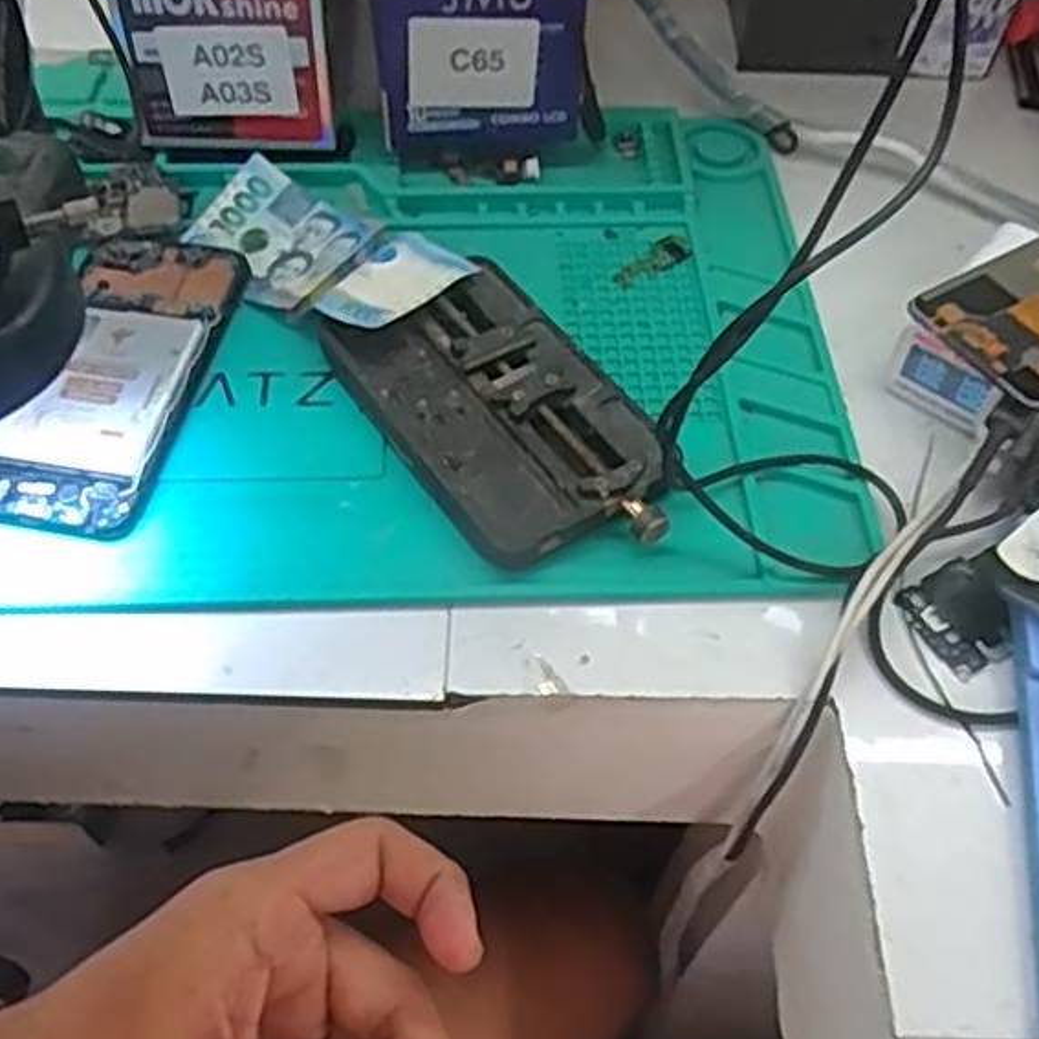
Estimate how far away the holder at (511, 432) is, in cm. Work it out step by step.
Endpoints: (450, 286), (653, 538)
Real size ≈ 13.1 cm
Apparent size = sqrt((653 - 450)^2 + (538 - 286)^2) = 324 px
Focal length ≈ 1060 px
Distance = focal length * real size / apparent size = 1060 * 13.1 / 324 = 42.9 cm
